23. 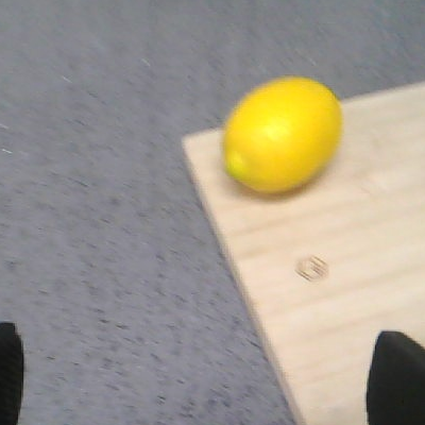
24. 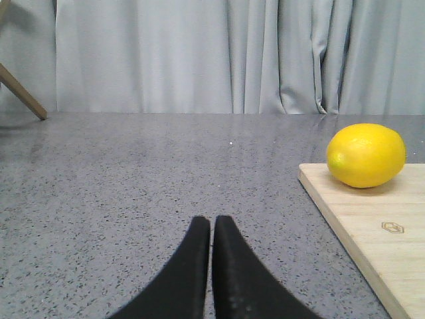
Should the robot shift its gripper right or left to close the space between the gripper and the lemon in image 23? Right
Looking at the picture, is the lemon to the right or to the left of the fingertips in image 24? Right
